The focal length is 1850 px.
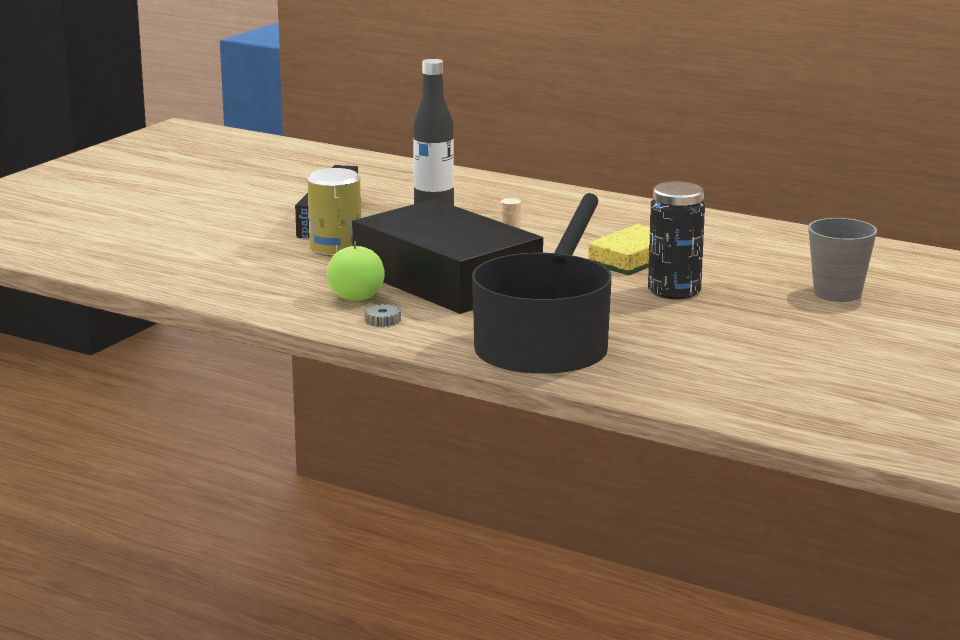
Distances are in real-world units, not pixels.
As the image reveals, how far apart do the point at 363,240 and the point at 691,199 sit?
17.77 inches

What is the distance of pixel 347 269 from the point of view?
7.877 ft

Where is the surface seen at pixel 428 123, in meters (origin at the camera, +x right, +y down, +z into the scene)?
(-0.076, -0.289, 2.722)

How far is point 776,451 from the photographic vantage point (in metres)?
2.024

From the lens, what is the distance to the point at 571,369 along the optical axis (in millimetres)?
2217

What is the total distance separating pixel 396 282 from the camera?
2.483 m

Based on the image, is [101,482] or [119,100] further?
[119,100]

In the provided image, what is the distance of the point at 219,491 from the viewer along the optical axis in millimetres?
3819

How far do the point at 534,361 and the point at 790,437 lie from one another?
332mm

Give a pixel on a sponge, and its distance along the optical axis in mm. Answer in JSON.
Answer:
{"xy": [622, 250], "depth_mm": 2533}

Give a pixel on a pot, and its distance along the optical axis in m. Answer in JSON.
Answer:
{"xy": [543, 322], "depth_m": 2.186}

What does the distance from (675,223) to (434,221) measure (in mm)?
337

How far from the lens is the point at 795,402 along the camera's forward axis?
2.132 metres

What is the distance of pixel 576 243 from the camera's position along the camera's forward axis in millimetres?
2368

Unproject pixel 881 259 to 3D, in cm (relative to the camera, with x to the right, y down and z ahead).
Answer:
(56.3, -8.5, 259.4)

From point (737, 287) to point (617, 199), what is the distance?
0.414m

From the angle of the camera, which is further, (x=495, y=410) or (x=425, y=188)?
(x=495, y=410)

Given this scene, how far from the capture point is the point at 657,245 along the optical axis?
2.425 meters

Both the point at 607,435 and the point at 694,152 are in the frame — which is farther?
the point at 607,435
